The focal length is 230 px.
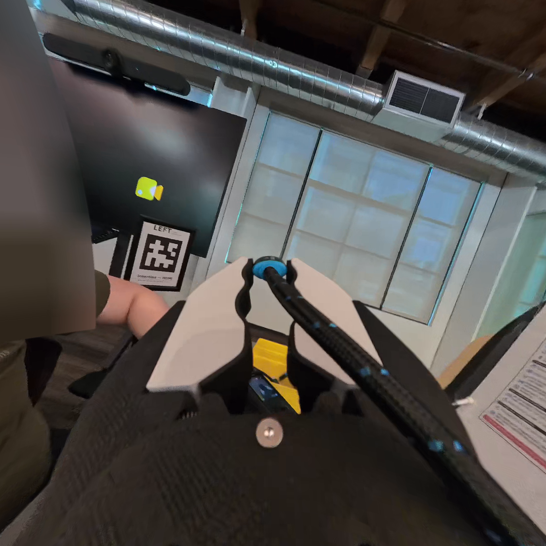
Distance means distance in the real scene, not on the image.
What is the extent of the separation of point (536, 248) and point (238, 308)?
13.392 feet

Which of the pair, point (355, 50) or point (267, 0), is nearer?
point (267, 0)

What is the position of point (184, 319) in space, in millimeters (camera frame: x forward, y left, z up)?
(86, 33, -17)

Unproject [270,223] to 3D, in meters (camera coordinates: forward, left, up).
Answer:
(3.122, 0.033, 0.676)

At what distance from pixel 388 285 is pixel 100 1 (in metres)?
4.310

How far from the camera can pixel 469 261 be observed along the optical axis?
121.15 inches

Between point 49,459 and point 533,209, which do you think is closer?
point 49,459

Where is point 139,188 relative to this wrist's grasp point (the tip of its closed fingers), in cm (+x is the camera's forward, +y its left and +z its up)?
(140.4, 90.0, 56.7)

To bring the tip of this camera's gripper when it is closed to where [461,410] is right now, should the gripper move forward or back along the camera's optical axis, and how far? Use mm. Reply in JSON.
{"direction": "forward", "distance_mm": 253}

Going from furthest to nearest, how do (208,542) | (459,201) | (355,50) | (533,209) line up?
1. (459,201)
2. (533,209)
3. (355,50)
4. (208,542)

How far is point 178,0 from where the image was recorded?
8.165 feet

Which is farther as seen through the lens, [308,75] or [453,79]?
[453,79]

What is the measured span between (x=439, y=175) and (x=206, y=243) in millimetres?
3249

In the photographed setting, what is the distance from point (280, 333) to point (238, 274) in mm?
3171

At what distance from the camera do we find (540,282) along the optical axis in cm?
319.7

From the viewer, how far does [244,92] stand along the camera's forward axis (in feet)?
8.743

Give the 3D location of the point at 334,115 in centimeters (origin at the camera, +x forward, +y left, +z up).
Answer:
(289.3, -77.4, 198.8)

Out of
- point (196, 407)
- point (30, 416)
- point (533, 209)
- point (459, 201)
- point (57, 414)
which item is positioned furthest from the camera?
point (459, 201)

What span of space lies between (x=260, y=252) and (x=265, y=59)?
6.545ft

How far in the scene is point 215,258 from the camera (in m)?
3.088

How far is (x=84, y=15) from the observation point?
2.200 m

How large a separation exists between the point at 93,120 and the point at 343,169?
104.63 inches

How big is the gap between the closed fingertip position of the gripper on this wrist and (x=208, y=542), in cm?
12.0

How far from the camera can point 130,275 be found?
3.020ft

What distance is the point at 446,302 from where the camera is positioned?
123.46 inches

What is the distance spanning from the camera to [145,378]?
2.57 inches

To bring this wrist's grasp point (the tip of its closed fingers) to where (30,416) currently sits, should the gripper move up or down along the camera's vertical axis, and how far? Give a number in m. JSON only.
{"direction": "down", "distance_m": 0.236}
